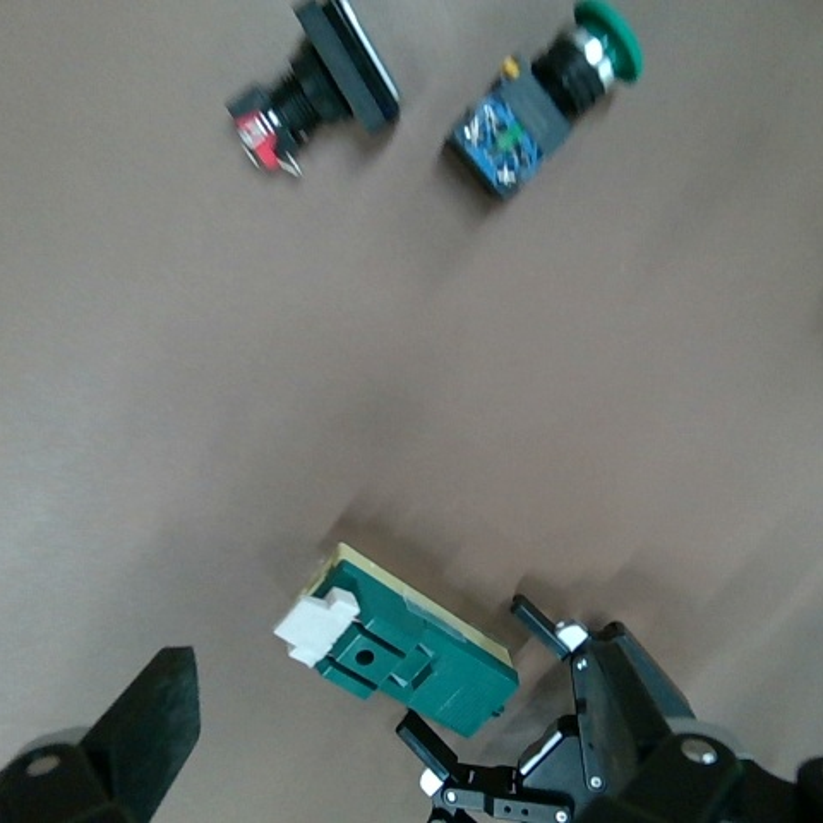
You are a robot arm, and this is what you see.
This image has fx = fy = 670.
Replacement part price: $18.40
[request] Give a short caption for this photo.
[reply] Electrical parts on a plain surface near a gripper
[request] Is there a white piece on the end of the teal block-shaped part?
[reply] Yes, there is.
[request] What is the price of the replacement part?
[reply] $18.40
[request] If we only count the gripper's forward direction, how far is the switch at x=407, y=652 from the fingertips in cm? Number only.
[reply] 14.0
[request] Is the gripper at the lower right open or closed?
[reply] The gripper is open, with its two fingers spread apart.
